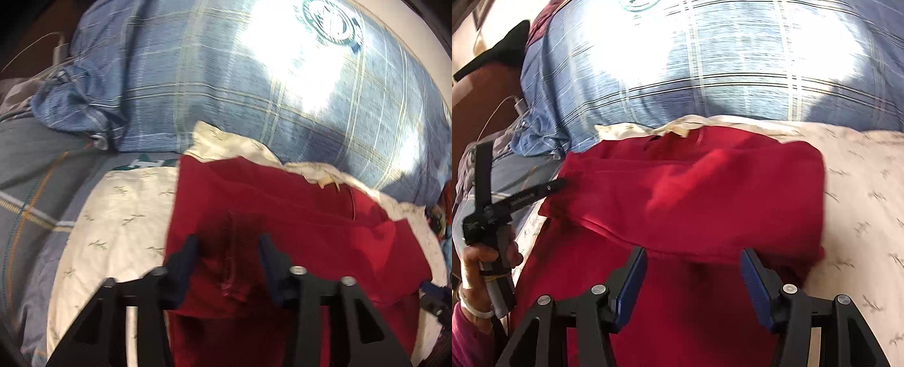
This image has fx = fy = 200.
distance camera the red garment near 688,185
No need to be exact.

187 millimeters

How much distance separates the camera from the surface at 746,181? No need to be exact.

167 millimeters

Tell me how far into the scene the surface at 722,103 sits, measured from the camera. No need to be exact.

295 millimeters

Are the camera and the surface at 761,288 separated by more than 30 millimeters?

Yes

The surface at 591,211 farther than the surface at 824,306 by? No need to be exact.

160 millimeters

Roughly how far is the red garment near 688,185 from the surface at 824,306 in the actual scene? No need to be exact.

151 millimeters

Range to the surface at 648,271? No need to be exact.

157 millimeters

